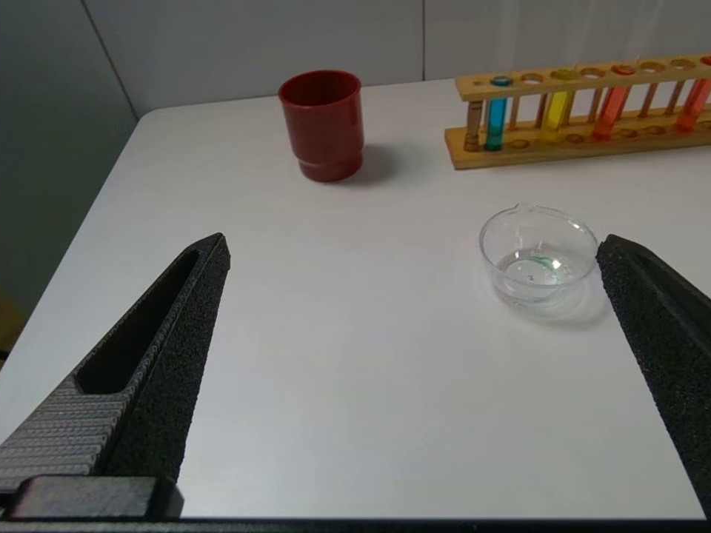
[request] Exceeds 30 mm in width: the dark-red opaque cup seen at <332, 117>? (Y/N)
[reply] Y
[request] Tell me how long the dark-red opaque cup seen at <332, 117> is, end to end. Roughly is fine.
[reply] ~115 mm
